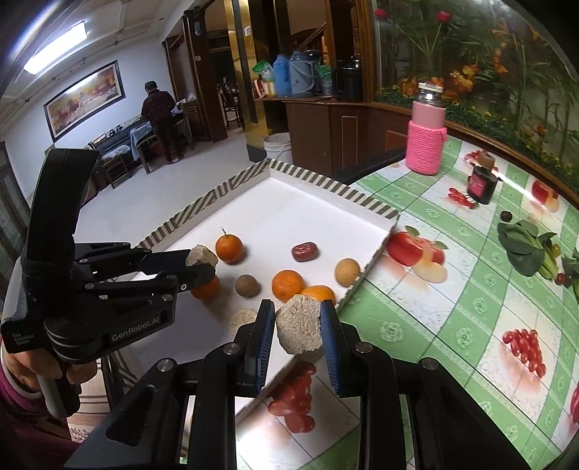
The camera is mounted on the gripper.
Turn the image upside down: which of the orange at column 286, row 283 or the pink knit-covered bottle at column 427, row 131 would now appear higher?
the orange

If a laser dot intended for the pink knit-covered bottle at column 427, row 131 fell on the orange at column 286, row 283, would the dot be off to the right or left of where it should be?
left

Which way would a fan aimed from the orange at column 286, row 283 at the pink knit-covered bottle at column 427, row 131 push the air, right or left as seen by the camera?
right

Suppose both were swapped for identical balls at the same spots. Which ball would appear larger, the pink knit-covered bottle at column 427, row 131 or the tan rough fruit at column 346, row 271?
the tan rough fruit

